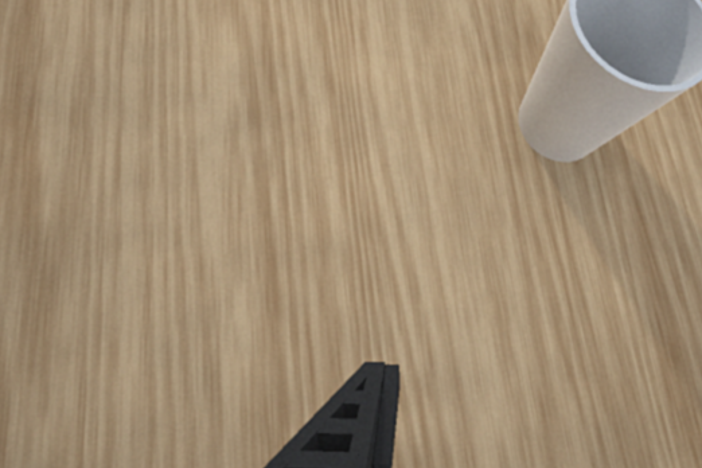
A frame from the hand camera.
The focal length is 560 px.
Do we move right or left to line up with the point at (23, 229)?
Left
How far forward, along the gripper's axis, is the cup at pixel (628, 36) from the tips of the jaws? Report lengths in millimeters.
Around 245 millimeters
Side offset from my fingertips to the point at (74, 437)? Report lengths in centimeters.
19.5 centimeters to the left
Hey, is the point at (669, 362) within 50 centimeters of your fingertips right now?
Yes
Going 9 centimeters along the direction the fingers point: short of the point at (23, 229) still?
Yes
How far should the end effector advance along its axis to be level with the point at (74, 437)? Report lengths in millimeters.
Around 85 millimeters
